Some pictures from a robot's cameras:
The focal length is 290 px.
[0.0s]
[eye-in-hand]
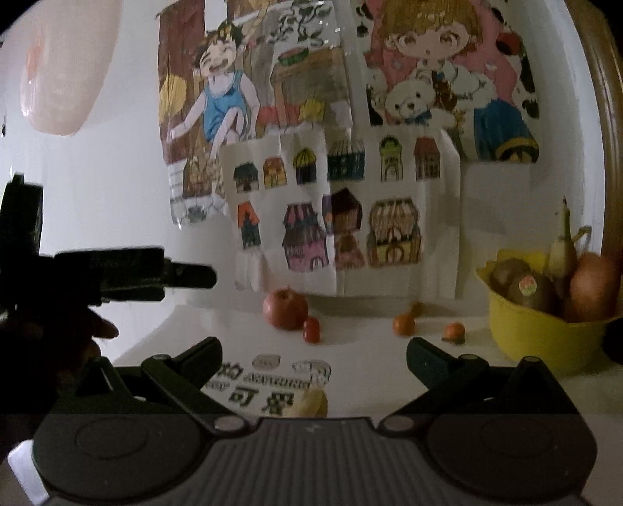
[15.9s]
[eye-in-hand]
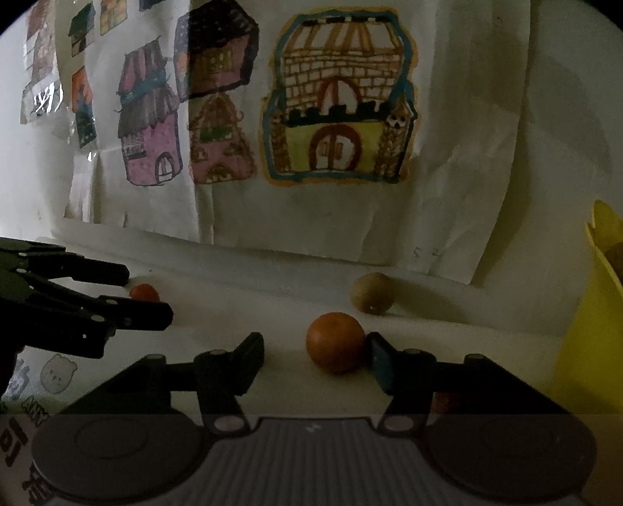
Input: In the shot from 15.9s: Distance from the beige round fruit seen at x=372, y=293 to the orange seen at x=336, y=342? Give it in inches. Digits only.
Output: 1.9
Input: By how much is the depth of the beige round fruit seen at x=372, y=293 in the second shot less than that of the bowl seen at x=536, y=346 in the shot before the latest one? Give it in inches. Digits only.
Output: 1.8
